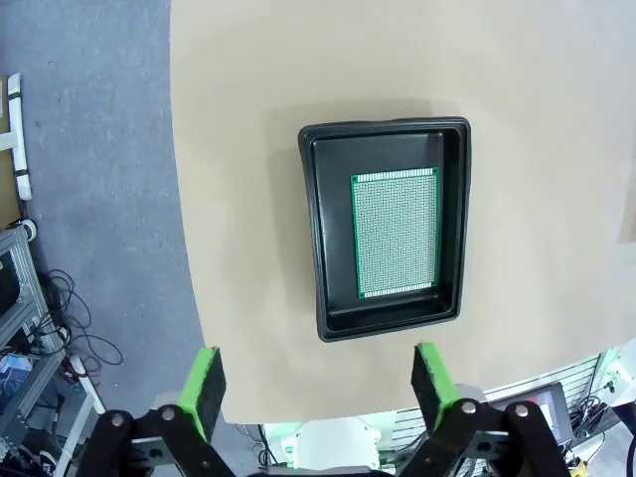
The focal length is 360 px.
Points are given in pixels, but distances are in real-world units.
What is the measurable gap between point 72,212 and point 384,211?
124.4 centimetres

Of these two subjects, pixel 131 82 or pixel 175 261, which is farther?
pixel 175 261

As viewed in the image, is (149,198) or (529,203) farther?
(149,198)

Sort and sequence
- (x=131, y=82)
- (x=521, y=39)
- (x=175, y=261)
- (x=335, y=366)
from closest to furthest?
1. (x=521, y=39)
2. (x=335, y=366)
3. (x=131, y=82)
4. (x=175, y=261)

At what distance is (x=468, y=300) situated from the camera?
1.191ft

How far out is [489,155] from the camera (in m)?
0.304

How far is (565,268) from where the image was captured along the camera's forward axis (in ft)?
1.206

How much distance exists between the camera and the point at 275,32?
0.246 m

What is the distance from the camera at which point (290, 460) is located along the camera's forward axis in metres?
0.576

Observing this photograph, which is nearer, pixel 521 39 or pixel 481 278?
pixel 521 39

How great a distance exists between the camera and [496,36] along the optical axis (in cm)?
26.0

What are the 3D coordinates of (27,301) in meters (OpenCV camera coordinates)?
(-1.093, 0.220, 1.018)

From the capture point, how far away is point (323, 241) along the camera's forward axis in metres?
0.310

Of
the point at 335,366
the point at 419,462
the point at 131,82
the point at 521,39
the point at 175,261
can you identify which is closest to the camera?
the point at 419,462

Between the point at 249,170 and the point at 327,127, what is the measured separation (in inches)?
2.99

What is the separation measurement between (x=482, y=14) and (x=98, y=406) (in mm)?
2008

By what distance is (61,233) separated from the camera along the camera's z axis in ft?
3.674

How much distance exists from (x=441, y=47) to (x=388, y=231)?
172 mm

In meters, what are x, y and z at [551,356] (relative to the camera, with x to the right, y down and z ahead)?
(0.338, 0.164, 0.424)

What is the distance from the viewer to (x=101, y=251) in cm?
116.9

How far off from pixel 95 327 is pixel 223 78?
56.76 inches

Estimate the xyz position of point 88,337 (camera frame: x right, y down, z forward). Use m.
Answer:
(-1.003, 0.413, 1.311)

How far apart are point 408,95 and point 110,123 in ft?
3.559
